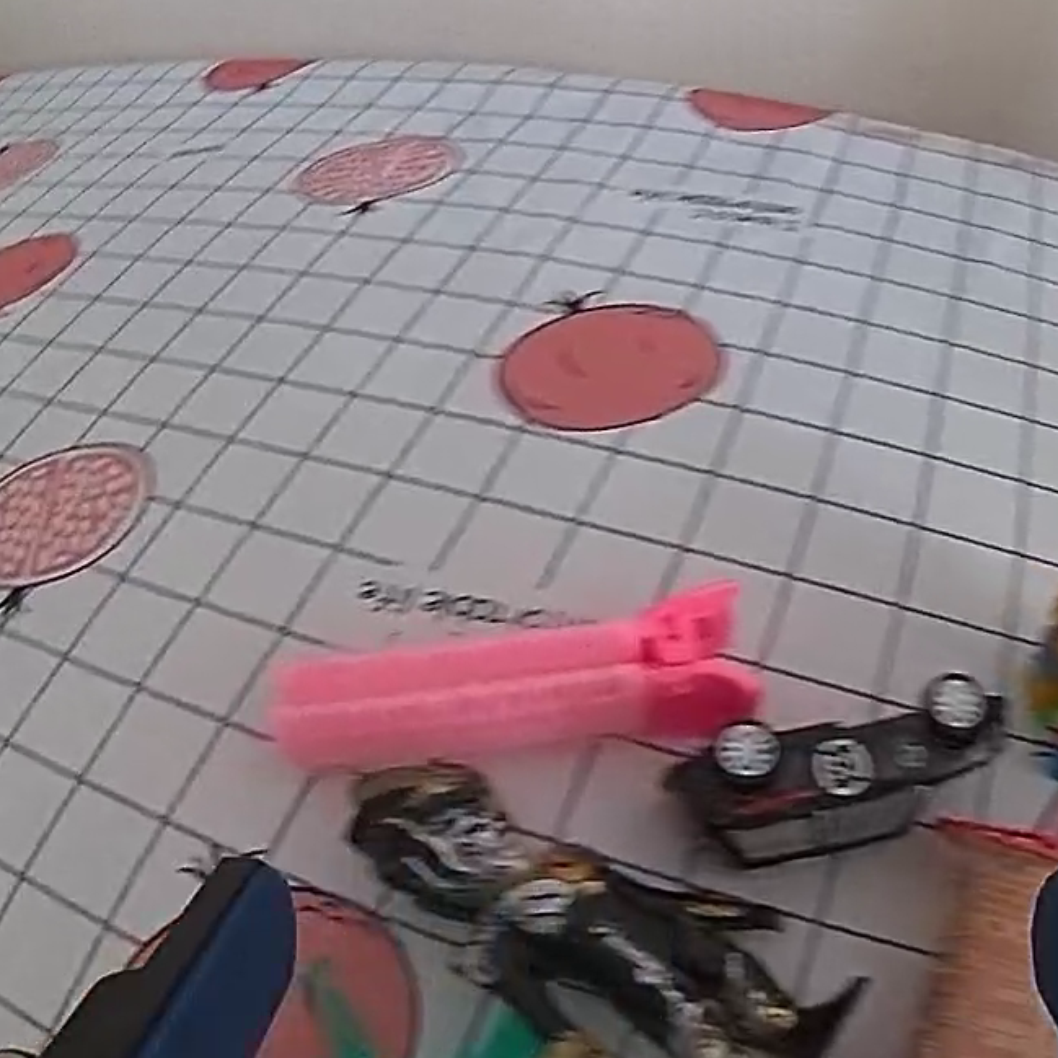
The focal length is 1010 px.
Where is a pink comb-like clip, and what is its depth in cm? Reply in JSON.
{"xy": [648, 672], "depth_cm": 21.0}
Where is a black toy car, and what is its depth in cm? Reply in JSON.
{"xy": [765, 789], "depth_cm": 18.7}
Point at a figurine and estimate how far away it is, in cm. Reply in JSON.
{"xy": [558, 915], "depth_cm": 17.0}
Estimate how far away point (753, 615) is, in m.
0.249
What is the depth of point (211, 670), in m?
0.237
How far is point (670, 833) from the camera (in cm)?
21.3
